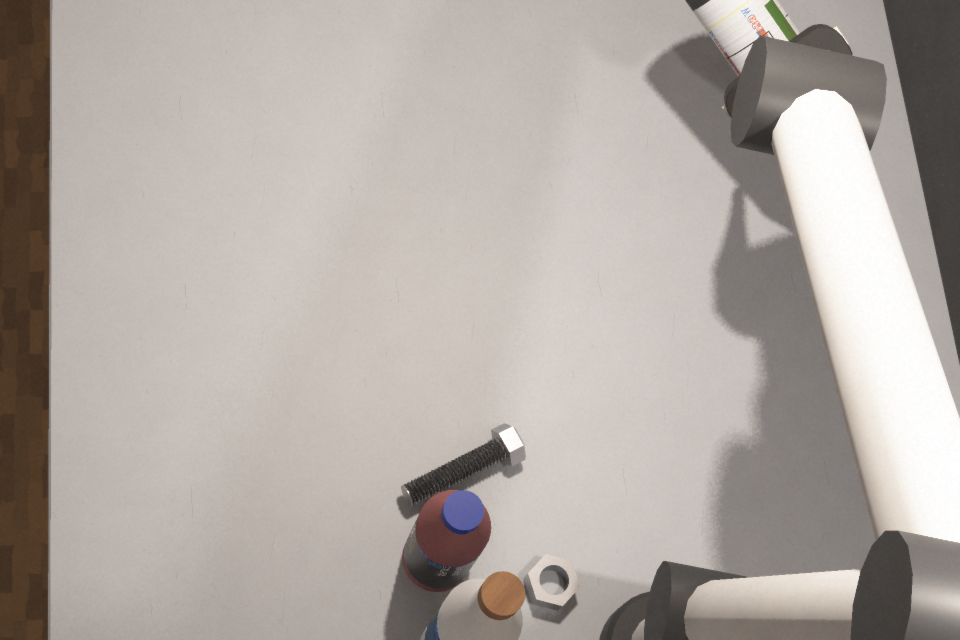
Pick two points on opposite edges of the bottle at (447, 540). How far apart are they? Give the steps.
Real size: about 5.4 cm
Edges: (414, 524), (478, 556)
Apparent size = sqrt((478 - 414)^2 + (556 - 524)^2) = 72 px
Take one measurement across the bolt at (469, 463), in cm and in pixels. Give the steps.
Real size: about 10.8 cm
Edges: (404, 496), (520, 438)
Apparent size = sqrt((520 - 404)^2 + (496 - 438)^2) = 130 px
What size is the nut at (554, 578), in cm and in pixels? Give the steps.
Real size: about 4.7 cm
Edges: (532, 603), (571, 561)
Apparent size = sqrt((571 - 532)^2 + (603 - 561)^2) = 57 px
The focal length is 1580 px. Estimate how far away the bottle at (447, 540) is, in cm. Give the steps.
Depth = focal length * real size / apparent size = 1580 * 5.4 / 72 = 118.5 cm
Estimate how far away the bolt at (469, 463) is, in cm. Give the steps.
Depth = focal length * real size / apparent size = 1580 * 10.8 / 130 = 131.3 cm
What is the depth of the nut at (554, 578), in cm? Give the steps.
Depth = focal length * real size / apparent size = 1580 * 4.7 / 57 = 130.3 cm
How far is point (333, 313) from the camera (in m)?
1.36
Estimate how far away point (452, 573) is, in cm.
122.1
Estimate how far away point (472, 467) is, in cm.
130.5
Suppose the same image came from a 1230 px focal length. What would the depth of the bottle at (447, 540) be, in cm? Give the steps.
Depth = focal length * real size / apparent size = 1230 * 5.4 / 72 = 92.2 cm
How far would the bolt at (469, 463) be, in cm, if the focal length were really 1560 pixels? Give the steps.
Depth = focal length * real size / apparent size = 1560 * 10.8 / 130 = 129.6 cm
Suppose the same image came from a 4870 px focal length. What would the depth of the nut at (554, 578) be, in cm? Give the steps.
Depth = focal length * real size / apparent size = 4870 * 4.7 / 57 = 401.6 cm
